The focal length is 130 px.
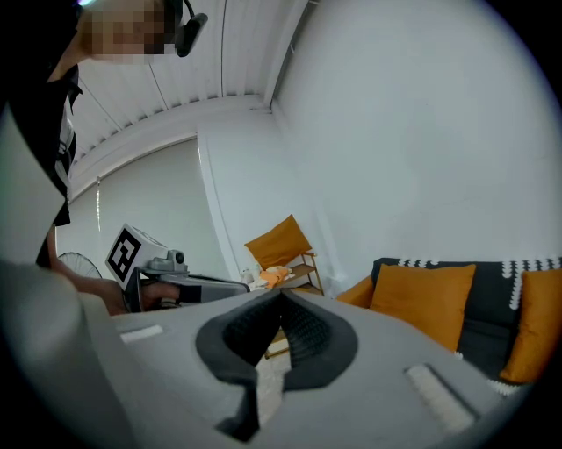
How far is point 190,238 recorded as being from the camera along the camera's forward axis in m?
1.199

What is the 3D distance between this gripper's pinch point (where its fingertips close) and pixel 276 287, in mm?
985

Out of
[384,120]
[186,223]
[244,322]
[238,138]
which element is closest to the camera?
[244,322]

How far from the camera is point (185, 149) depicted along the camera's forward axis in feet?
4.192

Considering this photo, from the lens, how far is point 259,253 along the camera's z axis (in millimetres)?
1218

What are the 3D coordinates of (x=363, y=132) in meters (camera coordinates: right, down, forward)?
(0.532, -0.594, 0.686)

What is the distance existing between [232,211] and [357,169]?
115.4cm

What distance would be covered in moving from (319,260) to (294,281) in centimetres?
36.1

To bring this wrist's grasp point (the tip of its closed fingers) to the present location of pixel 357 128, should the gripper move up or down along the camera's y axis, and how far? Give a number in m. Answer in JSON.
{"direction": "up", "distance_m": 0.696}

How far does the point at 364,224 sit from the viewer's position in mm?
909

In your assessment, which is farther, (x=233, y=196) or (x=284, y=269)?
(x=233, y=196)

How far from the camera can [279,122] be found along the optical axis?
1.438m

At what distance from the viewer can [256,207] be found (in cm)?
131.7

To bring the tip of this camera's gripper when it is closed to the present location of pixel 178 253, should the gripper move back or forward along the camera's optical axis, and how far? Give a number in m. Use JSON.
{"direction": "forward", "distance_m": 0.063}

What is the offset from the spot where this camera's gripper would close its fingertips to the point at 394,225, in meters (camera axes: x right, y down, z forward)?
(0.718, -0.037, 0.585)

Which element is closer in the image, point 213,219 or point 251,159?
point 213,219

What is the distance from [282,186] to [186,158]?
1.201m

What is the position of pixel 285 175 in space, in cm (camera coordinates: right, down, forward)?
(3.5, -53.0, 142.2)

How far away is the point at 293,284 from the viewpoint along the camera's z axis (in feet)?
4.295

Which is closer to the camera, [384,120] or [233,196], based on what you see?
[384,120]

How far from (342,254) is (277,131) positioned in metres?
1.628

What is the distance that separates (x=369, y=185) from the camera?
2.596ft

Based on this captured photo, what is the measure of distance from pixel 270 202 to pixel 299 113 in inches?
39.83

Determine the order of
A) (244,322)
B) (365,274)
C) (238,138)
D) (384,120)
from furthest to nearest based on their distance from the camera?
(238,138)
(365,274)
(384,120)
(244,322)

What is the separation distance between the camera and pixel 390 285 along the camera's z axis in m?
0.580

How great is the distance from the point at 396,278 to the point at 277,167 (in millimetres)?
1442

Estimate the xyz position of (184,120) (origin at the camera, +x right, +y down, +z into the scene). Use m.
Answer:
(-1.283, -1.350, 1.229)
